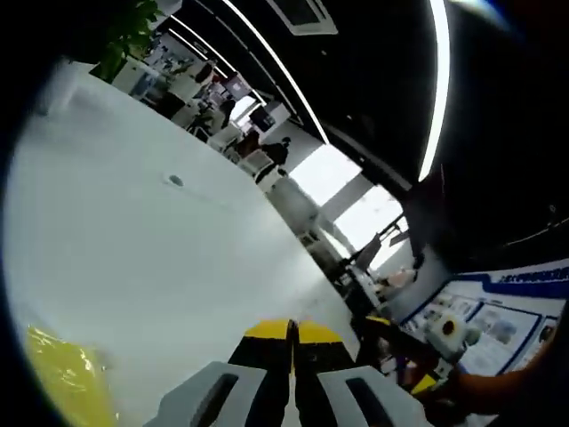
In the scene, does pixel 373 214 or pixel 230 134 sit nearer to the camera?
pixel 230 134

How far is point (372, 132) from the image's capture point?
3199mm

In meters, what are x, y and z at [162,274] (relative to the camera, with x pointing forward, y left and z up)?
(0.204, 0.178, -0.056)

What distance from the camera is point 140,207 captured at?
0.773ft

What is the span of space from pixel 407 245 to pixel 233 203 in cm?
439.4

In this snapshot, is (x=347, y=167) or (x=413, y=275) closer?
(x=413, y=275)

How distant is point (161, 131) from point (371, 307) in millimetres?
1193

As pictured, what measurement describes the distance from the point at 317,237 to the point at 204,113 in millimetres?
2536

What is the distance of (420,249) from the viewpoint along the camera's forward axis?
1115 millimetres

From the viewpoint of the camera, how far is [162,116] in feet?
1.909

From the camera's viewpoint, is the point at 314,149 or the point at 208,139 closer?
the point at 208,139

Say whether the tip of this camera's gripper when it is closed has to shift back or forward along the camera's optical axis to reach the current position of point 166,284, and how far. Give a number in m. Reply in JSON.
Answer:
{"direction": "forward", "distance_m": 0.076}

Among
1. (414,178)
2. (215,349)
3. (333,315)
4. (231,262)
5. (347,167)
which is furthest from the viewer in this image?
(347,167)

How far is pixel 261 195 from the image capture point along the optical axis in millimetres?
1054

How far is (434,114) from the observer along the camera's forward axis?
118.0 centimetres

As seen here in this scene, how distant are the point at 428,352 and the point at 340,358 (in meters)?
0.286

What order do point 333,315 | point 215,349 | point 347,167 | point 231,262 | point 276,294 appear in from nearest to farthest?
point 215,349 < point 231,262 < point 276,294 < point 333,315 < point 347,167

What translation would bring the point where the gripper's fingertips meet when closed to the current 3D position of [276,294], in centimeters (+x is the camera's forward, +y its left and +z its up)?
(29.3, 3.7, -9.2)

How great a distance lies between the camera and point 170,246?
0.251 m

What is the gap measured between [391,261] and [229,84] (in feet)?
15.829

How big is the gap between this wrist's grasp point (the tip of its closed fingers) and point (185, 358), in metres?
0.148

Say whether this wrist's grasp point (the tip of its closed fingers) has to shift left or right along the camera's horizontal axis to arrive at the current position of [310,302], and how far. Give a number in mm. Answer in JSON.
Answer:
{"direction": "right", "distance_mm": 51}

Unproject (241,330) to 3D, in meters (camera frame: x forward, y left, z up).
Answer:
(0.252, 0.081, -0.149)

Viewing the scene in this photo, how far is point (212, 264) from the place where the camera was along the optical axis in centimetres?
31.5

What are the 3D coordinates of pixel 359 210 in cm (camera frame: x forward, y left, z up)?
(466.3, -169.3, 58.3)

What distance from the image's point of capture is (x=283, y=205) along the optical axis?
5.131 feet

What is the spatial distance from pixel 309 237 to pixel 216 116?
7.111 feet
